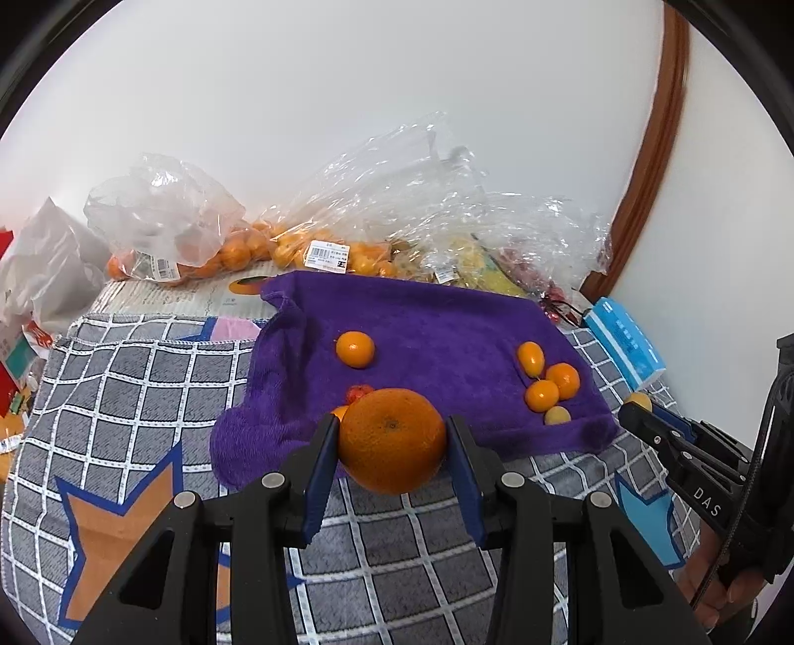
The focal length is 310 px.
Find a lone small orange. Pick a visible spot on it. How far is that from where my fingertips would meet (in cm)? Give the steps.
Where the fingertips would meet: at (391, 424), depth ~ 13.1 cm
Lone small orange: at (355, 350), depth ~ 25.8 cm
Forward = object depth - fingertip depth = 25.8 - 13.1 = 12.7 cm
Right of the fingertips ~ -3.0 cm
Down from the fingertips ~ -3.1 cm
Distance = sqrt(forward**2 + right**2 + down**2) = sqrt(12.7**2 + (-3.0)**2 + (-3.1)**2) = 13.4 cm
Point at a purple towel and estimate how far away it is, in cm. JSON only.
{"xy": [426, 317], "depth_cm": 35.6}
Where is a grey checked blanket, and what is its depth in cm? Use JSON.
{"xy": [148, 376], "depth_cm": 20.1}
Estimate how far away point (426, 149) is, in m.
0.32
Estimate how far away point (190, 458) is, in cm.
16.8
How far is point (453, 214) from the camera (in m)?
0.40
